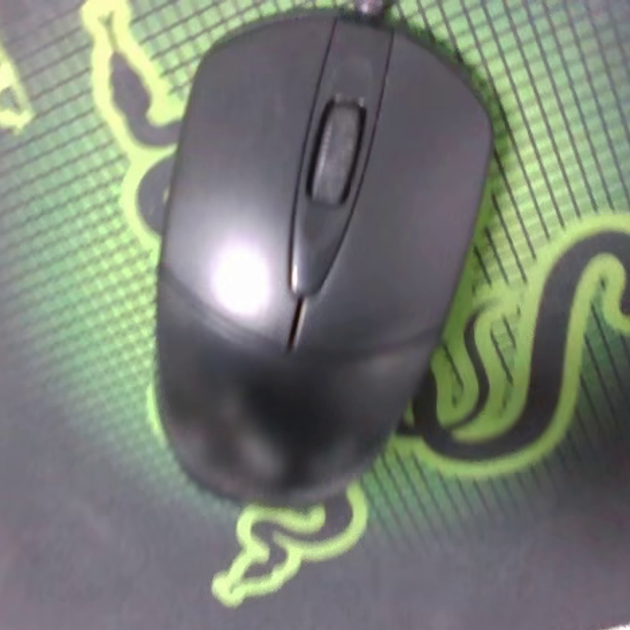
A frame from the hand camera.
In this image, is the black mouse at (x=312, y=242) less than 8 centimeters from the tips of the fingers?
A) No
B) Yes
B

